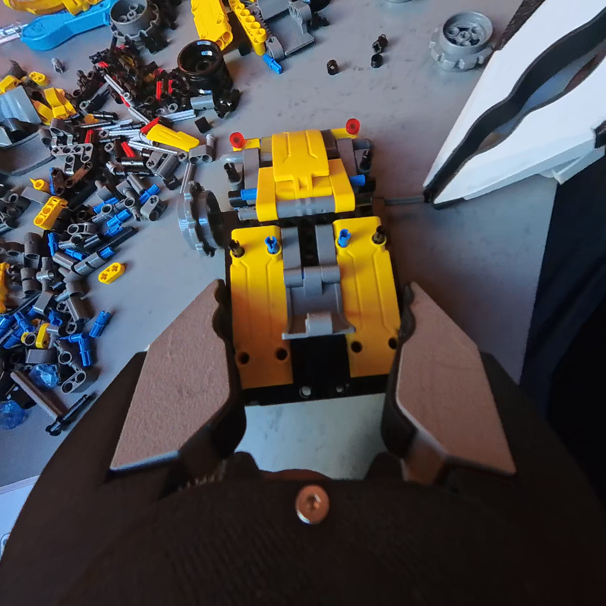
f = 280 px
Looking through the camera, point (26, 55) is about 0.251 m away.
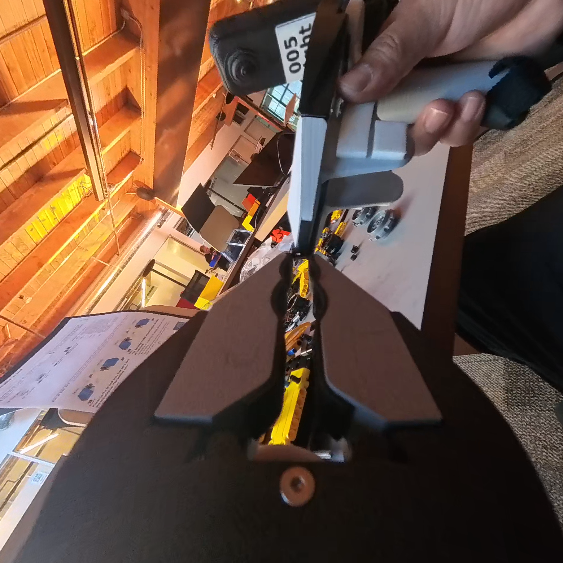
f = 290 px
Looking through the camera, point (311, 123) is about 0.140 m away.
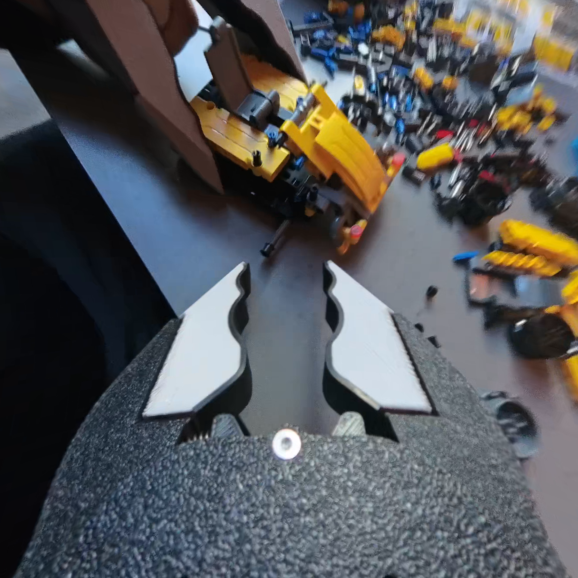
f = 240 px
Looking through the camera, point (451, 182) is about 0.203 m away.
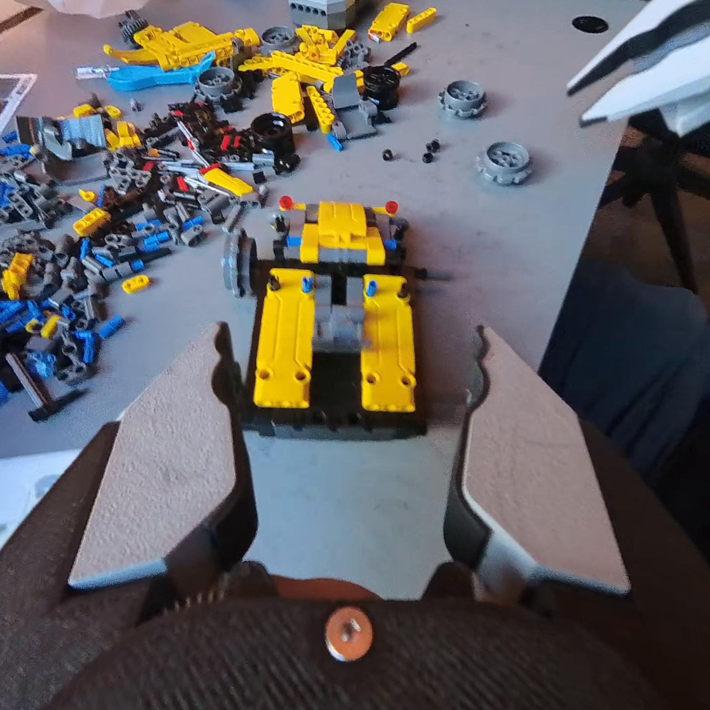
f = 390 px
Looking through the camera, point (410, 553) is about 0.174 m away.
